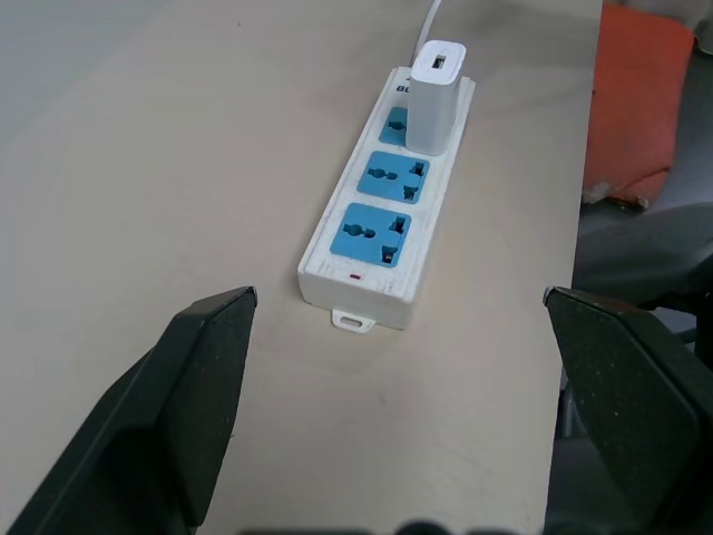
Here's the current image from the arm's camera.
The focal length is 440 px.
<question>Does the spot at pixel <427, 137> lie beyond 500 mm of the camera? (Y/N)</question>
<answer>N</answer>
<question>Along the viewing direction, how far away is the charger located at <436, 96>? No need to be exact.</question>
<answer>22 cm</answer>
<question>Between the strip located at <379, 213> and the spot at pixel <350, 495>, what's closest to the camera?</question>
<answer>the spot at pixel <350, 495></answer>
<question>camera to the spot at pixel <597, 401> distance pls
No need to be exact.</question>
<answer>8 cm</answer>
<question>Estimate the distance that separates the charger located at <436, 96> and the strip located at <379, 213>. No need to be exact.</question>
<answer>6 cm</answer>
